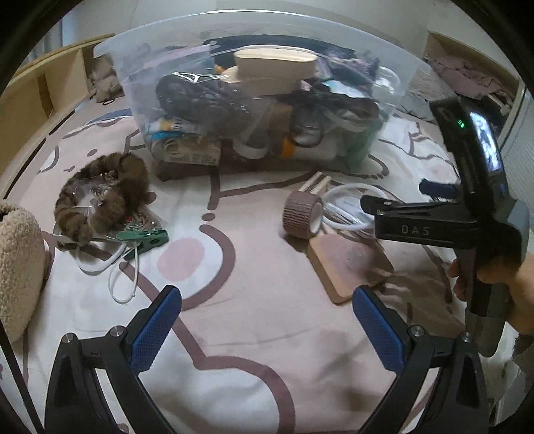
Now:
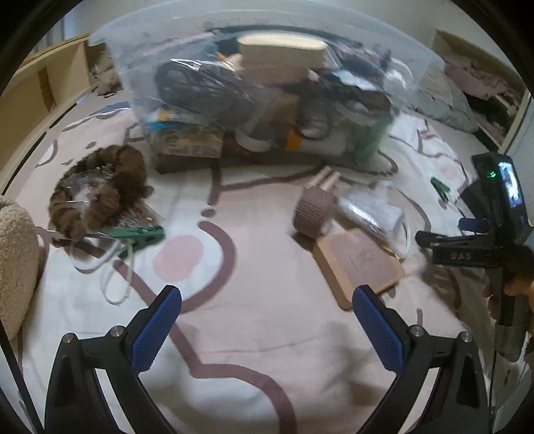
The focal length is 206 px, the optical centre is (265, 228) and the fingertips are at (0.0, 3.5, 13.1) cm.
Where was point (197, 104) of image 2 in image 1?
[196, 115]
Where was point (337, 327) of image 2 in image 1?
[329, 320]
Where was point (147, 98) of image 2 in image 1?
[149, 108]
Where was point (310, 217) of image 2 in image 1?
[301, 219]
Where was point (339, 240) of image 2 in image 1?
[330, 240]
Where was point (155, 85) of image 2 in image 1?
[156, 96]
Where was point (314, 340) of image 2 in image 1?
[308, 332]
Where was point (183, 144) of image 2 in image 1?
[183, 152]
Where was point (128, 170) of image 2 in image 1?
[131, 177]
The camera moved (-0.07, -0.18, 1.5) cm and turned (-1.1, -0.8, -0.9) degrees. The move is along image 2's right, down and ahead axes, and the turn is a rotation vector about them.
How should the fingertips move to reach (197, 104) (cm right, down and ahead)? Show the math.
Match in image 1: (196, 115)
Lens distortion: too large to triangulate
Depth ≈ 17.2 cm
Right of the camera ≈ -6.8 cm
Down from the camera ≈ -12.5 cm
Offset = (right, down, depth) - fingertips = (-6.8, -12.5, 17.2) - (0.0, 3.5, 13.1) = (-6.8, -16.0, 4.1) cm
Between the fingers? no
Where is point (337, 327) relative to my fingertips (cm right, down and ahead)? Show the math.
Match in image 1: (329, 320)
Lens distortion: too large to triangulate
Depth ≈ 13.5 cm
Right of the camera ≈ 5.4 cm
Down from the camera ≈ 7.4 cm
Offset = (right, down, depth) - fingertips = (5.4, 7.4, 13.5) - (0.0, 3.5, 13.1) = (5.4, 3.9, 0.4) cm
Between the fingers? no
